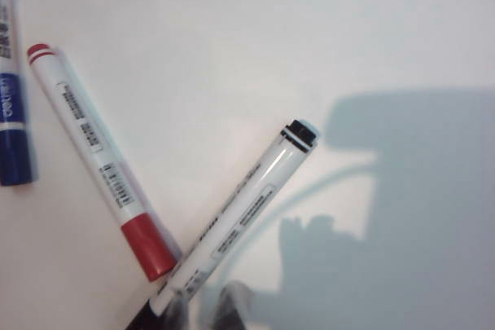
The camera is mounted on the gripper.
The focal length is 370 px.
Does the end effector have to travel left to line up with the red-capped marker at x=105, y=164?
yes
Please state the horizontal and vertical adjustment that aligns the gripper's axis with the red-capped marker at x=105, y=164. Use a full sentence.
Aligning the claw with the red-capped marker at x=105, y=164 in the end effector's frame takes 6.3 cm left and 2.8 cm down.
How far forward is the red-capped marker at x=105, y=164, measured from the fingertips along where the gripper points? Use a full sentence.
The approach depth from the fingertips to the red-capped marker at x=105, y=164 is about 9.8 cm.
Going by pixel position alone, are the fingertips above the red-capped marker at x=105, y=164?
No.
